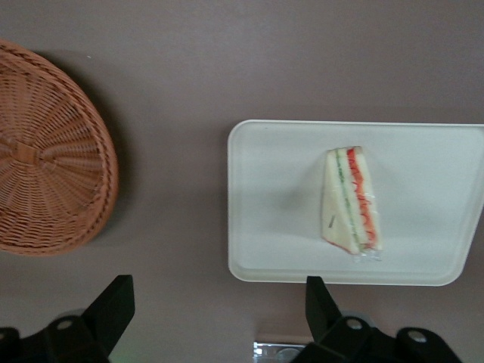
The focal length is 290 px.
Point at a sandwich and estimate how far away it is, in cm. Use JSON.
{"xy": [352, 200], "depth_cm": 37.7}
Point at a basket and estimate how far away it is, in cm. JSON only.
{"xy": [45, 159], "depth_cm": 41.9}
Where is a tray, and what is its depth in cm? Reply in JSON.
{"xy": [272, 226], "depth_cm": 46.2}
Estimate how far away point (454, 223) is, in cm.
44.9
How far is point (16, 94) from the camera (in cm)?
39.3
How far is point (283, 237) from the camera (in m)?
0.468
